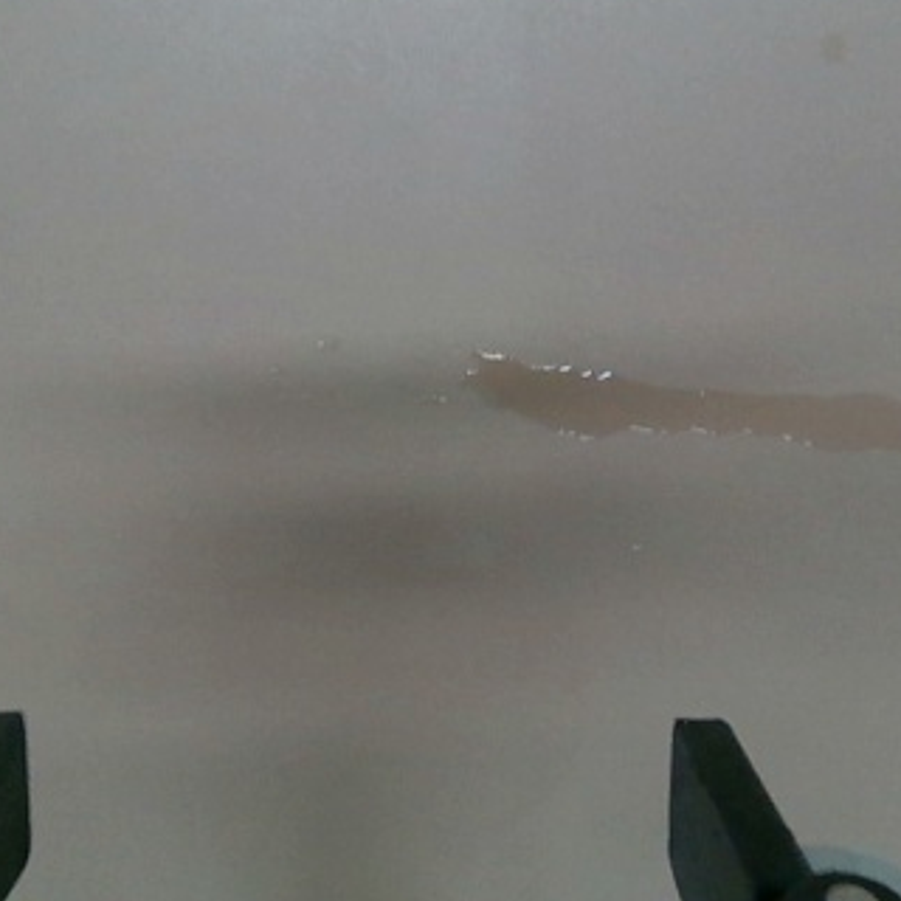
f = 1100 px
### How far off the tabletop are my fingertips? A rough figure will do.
41 centimetres

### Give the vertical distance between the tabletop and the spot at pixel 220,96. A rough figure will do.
0 centimetres

